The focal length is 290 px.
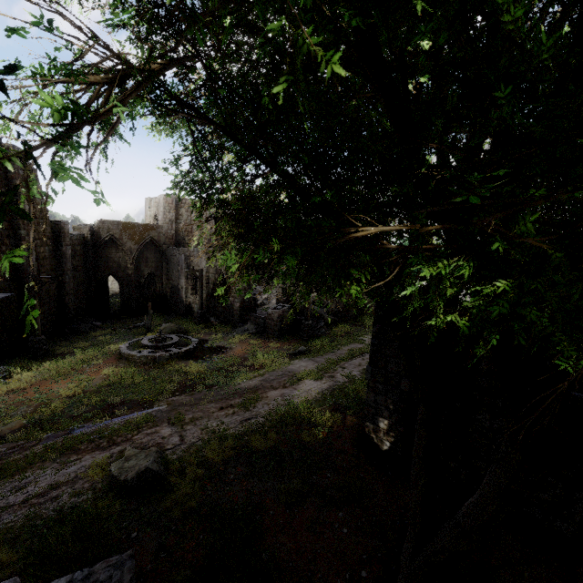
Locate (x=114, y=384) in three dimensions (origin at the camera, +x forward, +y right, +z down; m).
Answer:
(12.69, -7.71, 4.06)

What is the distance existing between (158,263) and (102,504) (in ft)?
99.8

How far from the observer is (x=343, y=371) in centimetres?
1477

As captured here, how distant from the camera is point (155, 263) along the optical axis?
3341 cm

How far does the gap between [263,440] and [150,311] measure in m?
15.8

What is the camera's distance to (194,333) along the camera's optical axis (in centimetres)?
2167

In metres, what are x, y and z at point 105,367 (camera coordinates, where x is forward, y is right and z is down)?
(14.97, -9.57, 3.91)

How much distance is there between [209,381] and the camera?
13.4 meters

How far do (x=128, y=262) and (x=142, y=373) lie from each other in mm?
21256

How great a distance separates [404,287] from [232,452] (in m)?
7.50

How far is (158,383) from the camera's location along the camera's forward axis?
13117 millimetres

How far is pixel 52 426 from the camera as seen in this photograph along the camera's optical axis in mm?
9773

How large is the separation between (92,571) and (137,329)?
2130 cm

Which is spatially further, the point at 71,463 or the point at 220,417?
the point at 220,417

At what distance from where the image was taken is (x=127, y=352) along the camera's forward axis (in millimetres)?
15773

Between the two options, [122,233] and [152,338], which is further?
[122,233]

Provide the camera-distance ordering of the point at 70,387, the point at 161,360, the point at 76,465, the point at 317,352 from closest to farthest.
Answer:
the point at 76,465 → the point at 70,387 → the point at 161,360 → the point at 317,352

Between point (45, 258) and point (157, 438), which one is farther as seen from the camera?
point (45, 258)

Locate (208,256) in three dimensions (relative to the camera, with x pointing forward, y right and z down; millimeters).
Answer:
(26875, -7685, -3233)

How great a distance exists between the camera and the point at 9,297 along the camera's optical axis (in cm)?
402

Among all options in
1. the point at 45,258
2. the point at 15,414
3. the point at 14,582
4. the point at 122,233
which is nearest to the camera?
the point at 14,582

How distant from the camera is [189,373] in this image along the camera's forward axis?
14.1 metres

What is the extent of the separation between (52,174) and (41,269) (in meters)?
25.3
